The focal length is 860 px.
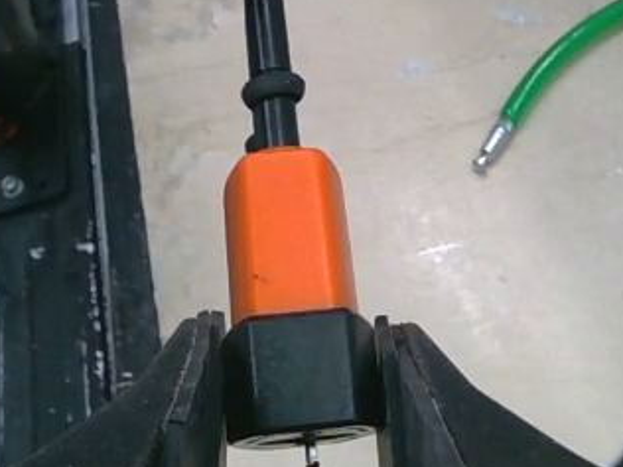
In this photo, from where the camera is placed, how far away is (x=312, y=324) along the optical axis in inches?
4.77

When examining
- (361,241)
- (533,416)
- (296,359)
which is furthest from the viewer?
(361,241)

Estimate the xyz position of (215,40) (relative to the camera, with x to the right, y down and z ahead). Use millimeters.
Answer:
(-65, -131, 570)

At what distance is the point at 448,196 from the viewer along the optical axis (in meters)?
0.47

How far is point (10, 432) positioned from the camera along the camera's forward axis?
1.547ft

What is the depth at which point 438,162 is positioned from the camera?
0.48m

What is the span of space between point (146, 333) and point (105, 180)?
11.2cm

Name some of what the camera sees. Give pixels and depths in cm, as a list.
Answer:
- orange padlock (288,235): 12.7 cm

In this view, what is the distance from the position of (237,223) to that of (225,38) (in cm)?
46.2

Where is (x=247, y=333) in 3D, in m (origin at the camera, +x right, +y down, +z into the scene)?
(-0.009, 0.014, 0.121)

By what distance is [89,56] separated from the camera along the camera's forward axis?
0.59 metres

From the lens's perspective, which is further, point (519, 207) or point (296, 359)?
point (519, 207)

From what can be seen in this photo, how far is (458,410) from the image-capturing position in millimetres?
98

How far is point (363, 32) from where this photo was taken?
0.54 m

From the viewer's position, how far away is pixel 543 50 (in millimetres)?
498

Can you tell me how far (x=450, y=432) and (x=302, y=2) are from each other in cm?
50.7

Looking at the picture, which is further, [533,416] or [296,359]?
[533,416]

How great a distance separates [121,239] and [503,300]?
0.23m
